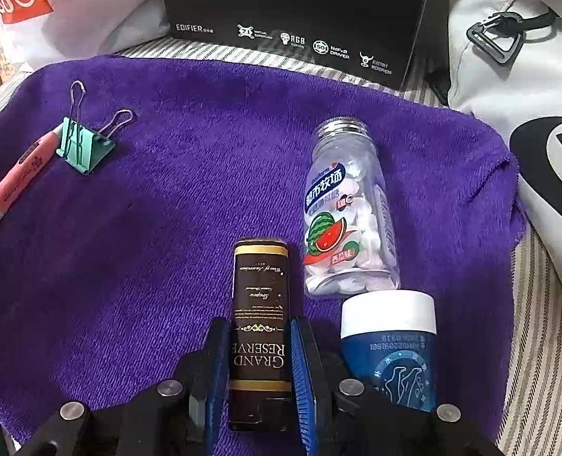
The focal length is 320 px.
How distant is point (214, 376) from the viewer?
3.17 inches

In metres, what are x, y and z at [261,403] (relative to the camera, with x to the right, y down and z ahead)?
(-0.006, 0.063, 0.104)

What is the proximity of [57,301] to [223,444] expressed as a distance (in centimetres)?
10.5

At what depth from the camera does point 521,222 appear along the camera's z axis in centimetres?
15.6

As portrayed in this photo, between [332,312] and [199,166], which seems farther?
[199,166]

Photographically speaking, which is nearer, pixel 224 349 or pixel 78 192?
pixel 224 349

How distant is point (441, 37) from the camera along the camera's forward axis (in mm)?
184

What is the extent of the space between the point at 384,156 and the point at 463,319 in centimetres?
9.4

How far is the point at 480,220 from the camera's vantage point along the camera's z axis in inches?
5.10

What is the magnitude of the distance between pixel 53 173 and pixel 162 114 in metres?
0.083

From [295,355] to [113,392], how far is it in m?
0.081

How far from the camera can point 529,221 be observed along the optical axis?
0.527 ft

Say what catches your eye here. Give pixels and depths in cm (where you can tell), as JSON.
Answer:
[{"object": "clear tablet bottle", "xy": [350, 214]}, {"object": "pink pen", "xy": [13, 182], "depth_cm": 15.3}, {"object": "purple towel", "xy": [160, 214], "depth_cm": 15.4}, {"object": "green binder clip", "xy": [84, 148], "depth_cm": 16.1}, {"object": "blue-and-white jar", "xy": [392, 344], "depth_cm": 9.2}]

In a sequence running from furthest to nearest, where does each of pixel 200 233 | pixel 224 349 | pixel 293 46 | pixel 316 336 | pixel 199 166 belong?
1. pixel 293 46
2. pixel 199 166
3. pixel 200 233
4. pixel 316 336
5. pixel 224 349

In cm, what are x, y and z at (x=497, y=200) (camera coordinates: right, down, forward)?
(10.3, -1.4, 12.6)

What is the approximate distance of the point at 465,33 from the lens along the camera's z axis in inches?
5.80

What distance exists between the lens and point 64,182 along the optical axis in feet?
0.542

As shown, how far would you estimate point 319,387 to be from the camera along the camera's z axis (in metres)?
0.076
